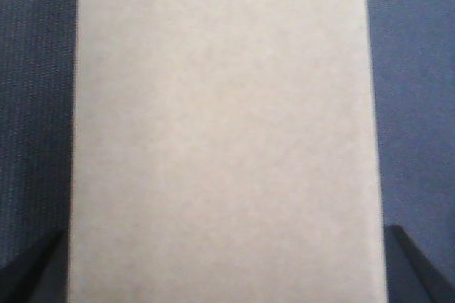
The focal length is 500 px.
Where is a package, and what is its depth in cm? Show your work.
Position in the image: (220, 129)
Endpoints: (74, 138), (375, 138)
Span in the image = 375 − 74 = 301 px
Real span ≈ 4.9 cm
Distance from the camera = focal length × real span ÷ span in the image = 500 × 4.9 ÷ 301 = 8.1 cm
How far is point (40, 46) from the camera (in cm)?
25.4
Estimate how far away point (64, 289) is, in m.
0.094
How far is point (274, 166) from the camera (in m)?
0.080
